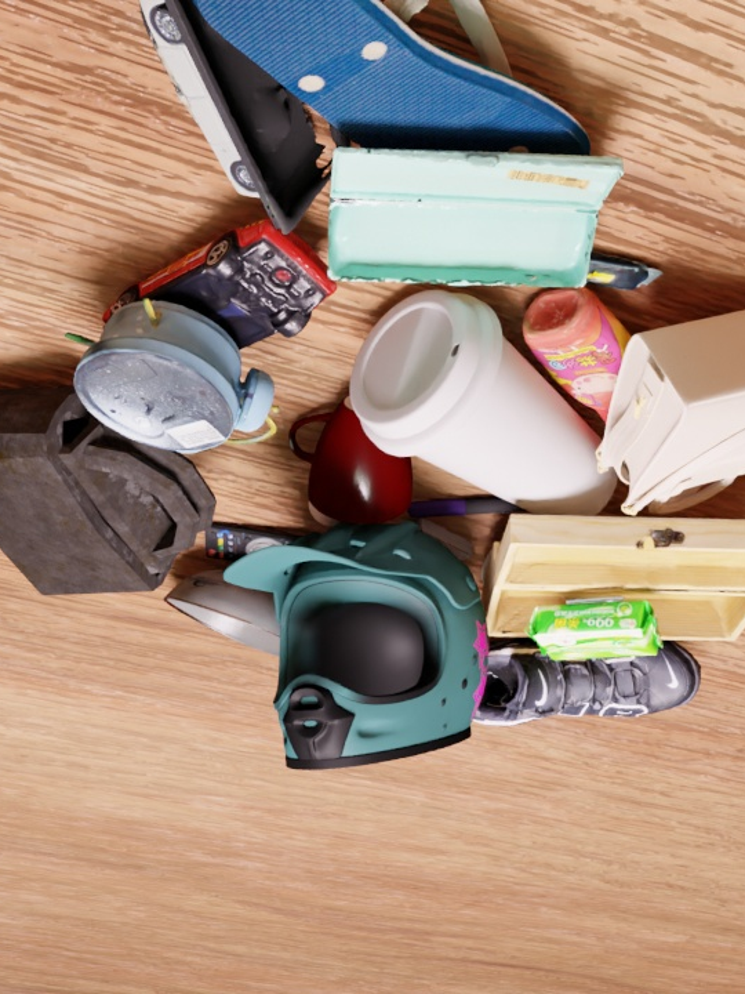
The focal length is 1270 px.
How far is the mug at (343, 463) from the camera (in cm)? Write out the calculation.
Edge pixels: (302, 458), (410, 459)
Physical size across the line of sight ≈ 8.9 cm
Apparent size = √((410 - 302)² + (459 - 458)²) = 108 px
Depth = focal length × physical size / apparent size = 1270 × 8.9 / 108 = 104.7 cm
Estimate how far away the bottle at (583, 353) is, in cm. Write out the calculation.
Edge pixels: (528, 304), (611, 398)
Physical size across the line of sight ≈ 9.7 cm
Apparent size = √((611 - 528)² + (398 - 304)²) = 125 px
Depth = focal length × physical size / apparent size = 1270 × 9.7 / 125 = 98.6 cm
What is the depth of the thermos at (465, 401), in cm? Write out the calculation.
Edge pixels: (350, 374), (616, 484)
Physical size across the line of sight ≈ 22.5 cm
Apparent size = √((616 - 350)² + (484 - 374)²) = 288 px
Depth = focal length × physical size / apparent size = 1270 × 22.5 / 288 = 99.2 cm
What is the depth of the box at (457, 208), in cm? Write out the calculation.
Edge pixels: (328, 215), (597, 222)
Physical size across the line of sight ≈ 18.1 cm
Apparent size = √((597 - 328)² + (222 - 215)²) = 269 px
Depth = focal length × physical size / apparent size = 1270 × 18.1 / 269 = 85.5 cm
